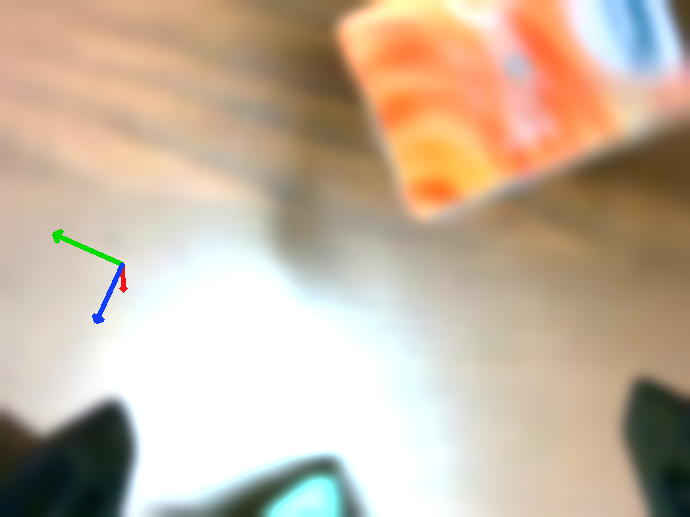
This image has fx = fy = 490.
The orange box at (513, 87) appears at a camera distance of 11.0 centimeters.
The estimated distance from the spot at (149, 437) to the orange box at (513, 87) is 15.7 centimeters.
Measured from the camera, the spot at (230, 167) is 14.7 centimeters away.
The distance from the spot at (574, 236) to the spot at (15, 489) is 14.5 centimeters.
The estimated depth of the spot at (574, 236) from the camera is 14.6 centimeters.
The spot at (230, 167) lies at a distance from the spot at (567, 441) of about 14.2 centimeters.
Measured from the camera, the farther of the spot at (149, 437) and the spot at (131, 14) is the spot at (149, 437).
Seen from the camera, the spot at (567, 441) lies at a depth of 16.0 centimeters.
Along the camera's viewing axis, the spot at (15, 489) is 6.5 centimeters out.
